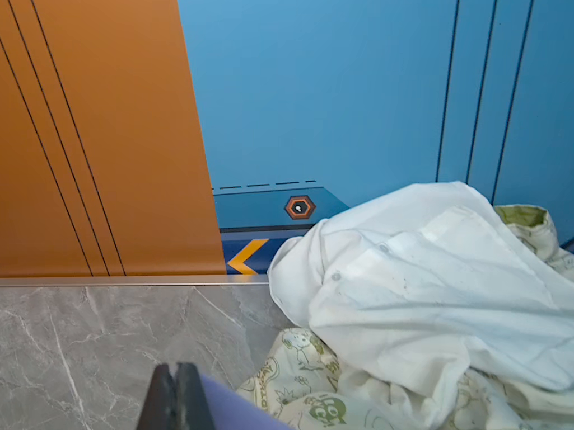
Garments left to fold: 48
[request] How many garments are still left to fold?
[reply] 48 garments
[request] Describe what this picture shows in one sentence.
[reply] A crumpled white garment lies on a pale cloth with green cartoon animal prints, on a grey marbled floor in front of orange and blue panels.
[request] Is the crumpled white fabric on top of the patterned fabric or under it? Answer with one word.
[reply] On
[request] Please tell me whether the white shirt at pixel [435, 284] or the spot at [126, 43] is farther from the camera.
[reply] The white shirt at pixel [435, 284] is more distant.
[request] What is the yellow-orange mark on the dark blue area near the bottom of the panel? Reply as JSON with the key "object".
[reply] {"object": "chevron arrow"}
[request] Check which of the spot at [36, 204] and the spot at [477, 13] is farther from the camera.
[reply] The spot at [36, 204], by depth.
